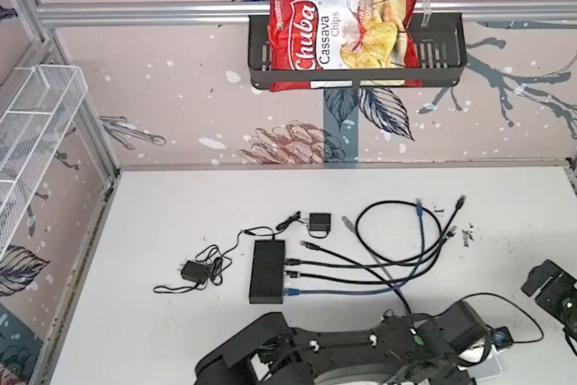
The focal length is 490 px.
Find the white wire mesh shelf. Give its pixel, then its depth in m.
(1, 171), 0.808 m
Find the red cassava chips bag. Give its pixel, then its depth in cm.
(306, 29), 90.7 cm
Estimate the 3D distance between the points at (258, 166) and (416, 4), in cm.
57.2
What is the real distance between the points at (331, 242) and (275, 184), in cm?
26.5
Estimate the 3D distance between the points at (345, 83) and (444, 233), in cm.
40.7
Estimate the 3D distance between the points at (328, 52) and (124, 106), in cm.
53.8
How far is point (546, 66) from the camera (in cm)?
108.9
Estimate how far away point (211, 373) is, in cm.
52.1
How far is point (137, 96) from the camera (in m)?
1.140
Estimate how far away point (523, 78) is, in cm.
112.9
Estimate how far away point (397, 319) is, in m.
0.675
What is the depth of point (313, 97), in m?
1.156
